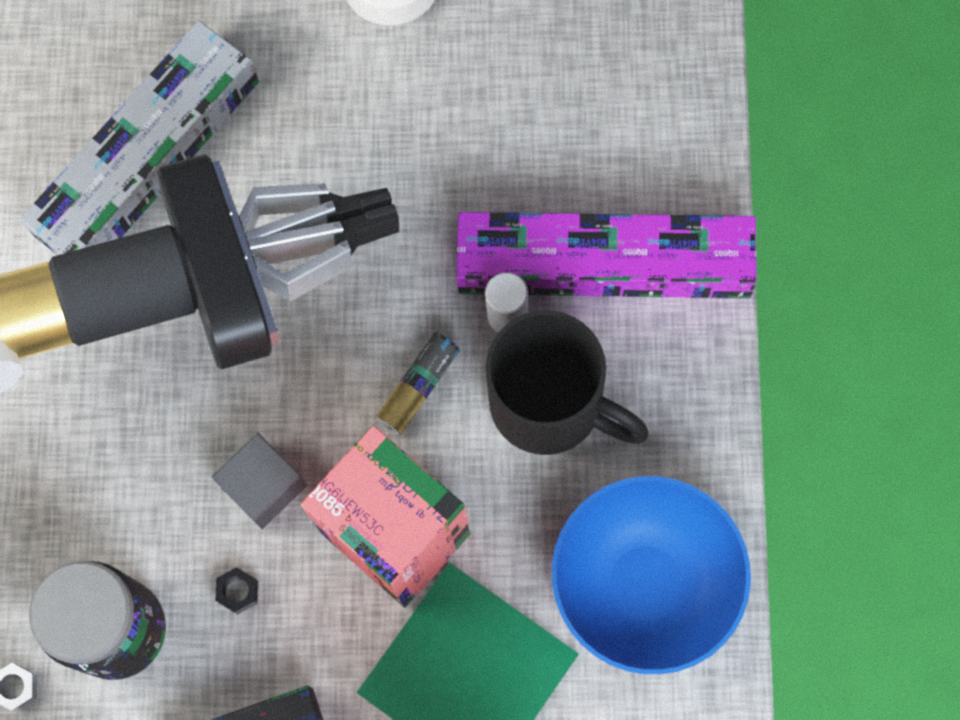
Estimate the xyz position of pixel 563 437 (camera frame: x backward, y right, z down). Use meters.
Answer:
(-1.162, 0.053, 0.049)

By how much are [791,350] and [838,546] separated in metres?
0.238

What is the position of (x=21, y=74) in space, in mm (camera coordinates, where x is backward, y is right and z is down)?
(-1287, -324, -202)

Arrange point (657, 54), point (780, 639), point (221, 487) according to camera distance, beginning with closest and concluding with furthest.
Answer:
point (221, 487) → point (657, 54) → point (780, 639)

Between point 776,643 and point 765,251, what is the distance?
1.536ft

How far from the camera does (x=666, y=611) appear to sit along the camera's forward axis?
1176 millimetres

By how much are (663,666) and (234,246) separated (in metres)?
0.372

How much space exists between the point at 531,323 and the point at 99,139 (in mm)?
324

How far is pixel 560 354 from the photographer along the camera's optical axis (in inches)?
48.06

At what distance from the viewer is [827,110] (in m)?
2.233

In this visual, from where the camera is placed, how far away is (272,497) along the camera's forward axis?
3.834 ft

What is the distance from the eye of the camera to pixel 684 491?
1.156 meters

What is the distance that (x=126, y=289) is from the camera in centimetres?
108.6

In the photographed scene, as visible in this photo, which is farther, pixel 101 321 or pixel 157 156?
pixel 157 156

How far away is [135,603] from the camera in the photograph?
110.4 centimetres

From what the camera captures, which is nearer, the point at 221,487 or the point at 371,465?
the point at 371,465

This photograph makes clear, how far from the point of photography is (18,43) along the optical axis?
129.3 cm

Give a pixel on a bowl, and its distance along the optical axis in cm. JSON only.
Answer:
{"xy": [651, 575], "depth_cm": 118.2}

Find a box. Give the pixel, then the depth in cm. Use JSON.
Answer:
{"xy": [143, 143], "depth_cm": 122.8}
